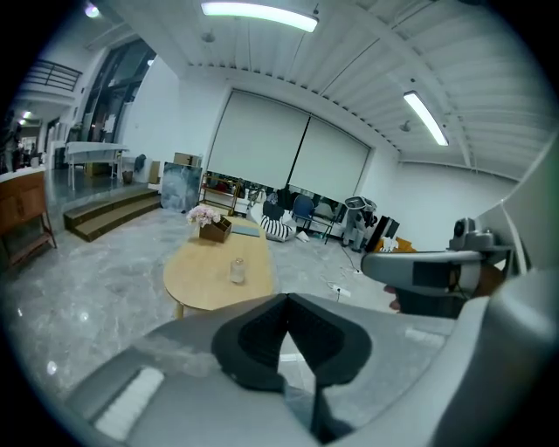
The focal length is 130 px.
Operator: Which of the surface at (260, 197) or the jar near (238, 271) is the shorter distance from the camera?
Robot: The jar near (238, 271).
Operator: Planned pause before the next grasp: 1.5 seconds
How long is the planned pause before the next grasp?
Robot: 1.5 seconds
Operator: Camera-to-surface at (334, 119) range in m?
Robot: Maybe 2.14m.
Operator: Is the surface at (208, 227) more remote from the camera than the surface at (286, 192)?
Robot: no
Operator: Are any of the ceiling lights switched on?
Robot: Yes, there are bright lights on at the ceiling.
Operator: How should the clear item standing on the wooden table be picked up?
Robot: Gently, by its sides, keeping it upright.
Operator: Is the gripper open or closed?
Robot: The gripper looks open, with a gap between its black fingers.
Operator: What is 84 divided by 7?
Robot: 12
